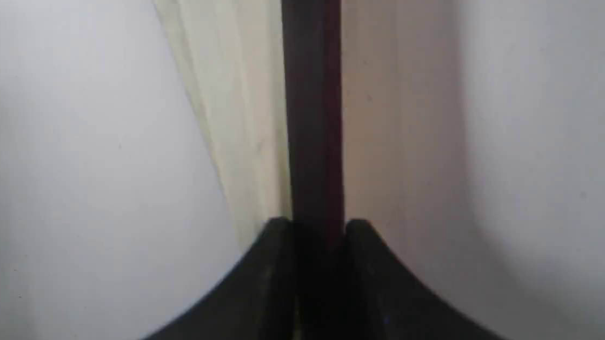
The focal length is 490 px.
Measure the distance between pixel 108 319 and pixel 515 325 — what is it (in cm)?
23.0

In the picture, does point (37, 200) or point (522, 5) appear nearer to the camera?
point (522, 5)

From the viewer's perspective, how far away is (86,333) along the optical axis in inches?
12.13

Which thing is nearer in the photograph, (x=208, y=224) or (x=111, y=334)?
(x=208, y=224)

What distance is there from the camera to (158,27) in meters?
0.19

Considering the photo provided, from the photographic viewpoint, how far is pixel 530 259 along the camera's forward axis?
4.06 inches

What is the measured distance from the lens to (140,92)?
0.21 meters

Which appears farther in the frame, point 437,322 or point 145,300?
point 145,300

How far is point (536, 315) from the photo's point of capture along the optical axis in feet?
0.34

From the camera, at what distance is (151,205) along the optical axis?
0.22m

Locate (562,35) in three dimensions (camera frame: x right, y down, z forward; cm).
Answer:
(5.1, -2.6, 9.3)

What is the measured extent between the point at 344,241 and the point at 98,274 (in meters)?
0.21

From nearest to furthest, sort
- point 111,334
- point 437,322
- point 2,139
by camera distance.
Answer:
point 437,322
point 111,334
point 2,139

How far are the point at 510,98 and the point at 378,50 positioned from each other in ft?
0.11

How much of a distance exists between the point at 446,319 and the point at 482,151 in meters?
0.05

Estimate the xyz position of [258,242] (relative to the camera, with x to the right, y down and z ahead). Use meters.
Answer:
(-0.009, 0.015, 0.102)

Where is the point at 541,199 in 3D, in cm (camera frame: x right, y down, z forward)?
(4.9, 0.6, 10.0)

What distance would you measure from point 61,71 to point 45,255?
0.447 feet

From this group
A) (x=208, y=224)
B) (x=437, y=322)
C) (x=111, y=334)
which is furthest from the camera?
(x=111, y=334)

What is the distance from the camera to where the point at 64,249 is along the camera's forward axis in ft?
1.03

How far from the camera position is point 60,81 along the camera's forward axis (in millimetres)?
285

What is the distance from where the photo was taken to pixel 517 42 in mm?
99
